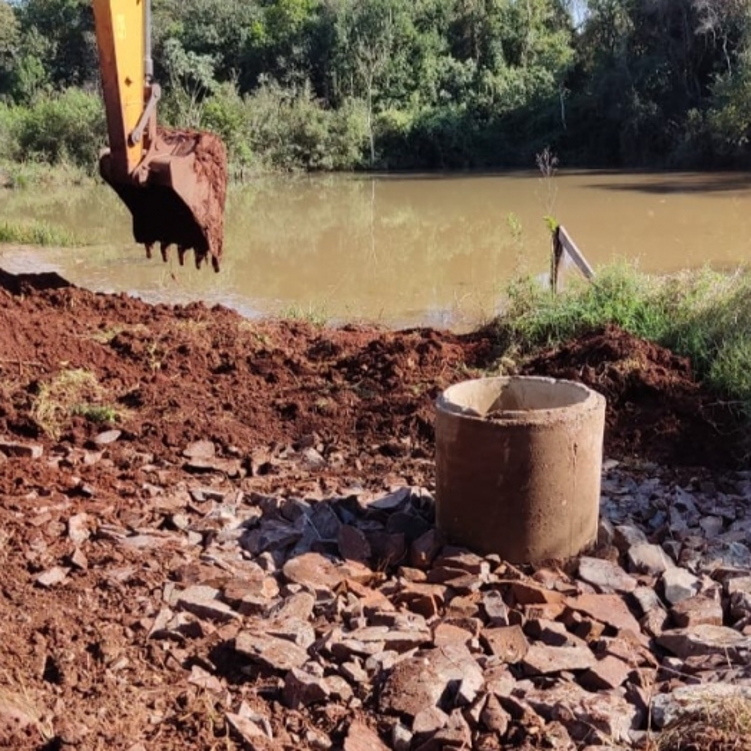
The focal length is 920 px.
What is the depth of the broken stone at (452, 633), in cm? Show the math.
Edges: (432, 636), (472, 634)
Actual size ≈ 14.4 cm
Size in pixels = √((472 - 432)² + (636 - 634)²) = 40 px
Depth = focal length · actual size / size in pixels = 920 · 14.4 / 40 = 331.2 cm
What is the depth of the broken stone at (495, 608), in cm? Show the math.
Edges: (491, 590), (501, 626)
Actual size ≈ 14.3 cm
Size in pixels = √((501 - 491)² + (626 - 590)²) = 37 px
Depth = focal length · actual size / size in pixels = 920 · 14.3 / 37 = 355.6 cm
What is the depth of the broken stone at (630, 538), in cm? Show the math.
Edges: (613, 538), (647, 538)
Actual size ≈ 15.4 cm
Size in pixels = 647 - 613 = 34 px
Depth = focal length · actual size / size in pixels = 920 · 15.4 / 34 = 416.7 cm
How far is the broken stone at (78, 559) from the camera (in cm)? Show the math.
Edges: (78, 547), (79, 569)
Actual size ≈ 9.1 cm
Size in pixels = √((79 - 78)² + (569 - 547)²) = 22 px
Depth = focal length · actual size / size in pixels = 920 · 9.1 / 22 = 380.5 cm
